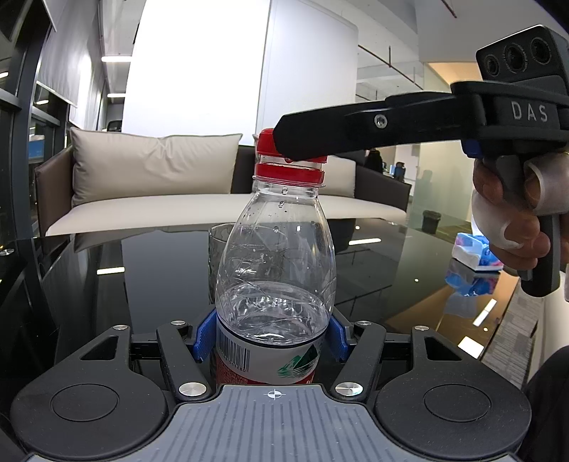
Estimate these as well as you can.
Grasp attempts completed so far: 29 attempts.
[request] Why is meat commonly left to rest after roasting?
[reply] Resting allows the juices to redistribute, so the meat stays moist when it is carved.
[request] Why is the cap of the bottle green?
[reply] The cap of the bottle is red, not green.
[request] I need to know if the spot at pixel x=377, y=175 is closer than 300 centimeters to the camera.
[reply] yes
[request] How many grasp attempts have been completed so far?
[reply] 29 attempts
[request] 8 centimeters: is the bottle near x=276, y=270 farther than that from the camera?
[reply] yes
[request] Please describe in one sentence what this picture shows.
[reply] A clear bottle with a red cap stands on a glossy dark table between the dark jaws of a gripper, with a hand-held device at the right and a cushioned sofa in the background.
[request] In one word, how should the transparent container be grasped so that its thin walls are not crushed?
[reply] Gently
